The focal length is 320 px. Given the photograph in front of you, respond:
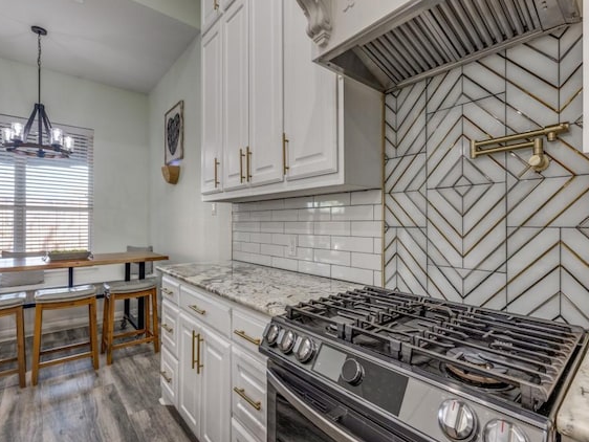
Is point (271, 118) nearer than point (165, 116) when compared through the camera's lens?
Yes

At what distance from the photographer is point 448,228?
1.32m

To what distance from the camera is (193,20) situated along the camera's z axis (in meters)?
2.98

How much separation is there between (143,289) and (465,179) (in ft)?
9.14

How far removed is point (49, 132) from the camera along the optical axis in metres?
3.03

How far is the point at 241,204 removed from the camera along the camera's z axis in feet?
8.43

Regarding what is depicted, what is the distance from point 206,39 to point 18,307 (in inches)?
95.4

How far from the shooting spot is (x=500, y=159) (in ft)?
3.89

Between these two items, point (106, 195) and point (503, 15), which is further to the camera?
point (106, 195)

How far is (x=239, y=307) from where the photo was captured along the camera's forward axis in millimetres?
1368

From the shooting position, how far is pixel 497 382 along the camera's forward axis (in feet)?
2.09

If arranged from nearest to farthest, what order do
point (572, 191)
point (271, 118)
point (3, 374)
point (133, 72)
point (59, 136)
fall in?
1. point (572, 191)
2. point (271, 118)
3. point (3, 374)
4. point (59, 136)
5. point (133, 72)

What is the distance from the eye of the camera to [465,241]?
1.26 m

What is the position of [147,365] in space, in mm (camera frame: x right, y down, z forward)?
(-1282, 1256, 2800)

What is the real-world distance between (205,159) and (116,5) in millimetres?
1601

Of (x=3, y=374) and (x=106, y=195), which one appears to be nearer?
(x=3, y=374)

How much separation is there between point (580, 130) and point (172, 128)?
11.8ft

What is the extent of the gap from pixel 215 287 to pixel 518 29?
1.54 m

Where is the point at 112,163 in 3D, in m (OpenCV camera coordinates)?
(-2.39, -0.75, 4.27)

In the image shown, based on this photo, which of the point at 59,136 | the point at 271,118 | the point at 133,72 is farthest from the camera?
the point at 133,72

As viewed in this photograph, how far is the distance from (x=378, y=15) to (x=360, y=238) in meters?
0.95

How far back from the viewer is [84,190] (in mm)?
4105

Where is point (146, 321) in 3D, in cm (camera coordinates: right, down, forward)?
(-159, 107, 345)
